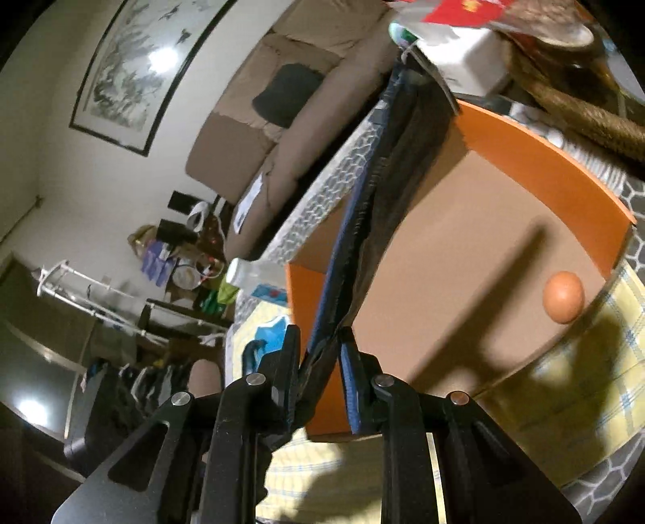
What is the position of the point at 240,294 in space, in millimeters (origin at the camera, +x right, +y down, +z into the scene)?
(-263, 89, 824)

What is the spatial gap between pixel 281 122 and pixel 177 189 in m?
1.09

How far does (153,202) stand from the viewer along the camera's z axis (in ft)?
5.66

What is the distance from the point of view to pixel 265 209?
1139 millimetres

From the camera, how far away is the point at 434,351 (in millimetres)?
219

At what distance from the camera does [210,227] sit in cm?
143.0

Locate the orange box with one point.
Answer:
[536,161]

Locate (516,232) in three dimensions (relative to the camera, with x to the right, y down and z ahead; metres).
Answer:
(0.191, -0.034, 0.179)

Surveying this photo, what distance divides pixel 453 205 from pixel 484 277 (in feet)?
0.32

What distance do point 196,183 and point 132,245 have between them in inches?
32.56

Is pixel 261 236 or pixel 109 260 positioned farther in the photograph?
pixel 109 260

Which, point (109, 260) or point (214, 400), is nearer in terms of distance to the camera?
point (214, 400)

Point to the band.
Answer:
(363, 210)

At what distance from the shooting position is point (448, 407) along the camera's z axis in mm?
61

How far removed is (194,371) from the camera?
1.03 m

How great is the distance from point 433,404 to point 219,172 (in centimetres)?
178.5

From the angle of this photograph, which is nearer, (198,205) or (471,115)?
(471,115)

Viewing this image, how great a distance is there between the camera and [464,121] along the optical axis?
0.641 feet

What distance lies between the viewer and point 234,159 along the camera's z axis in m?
1.46
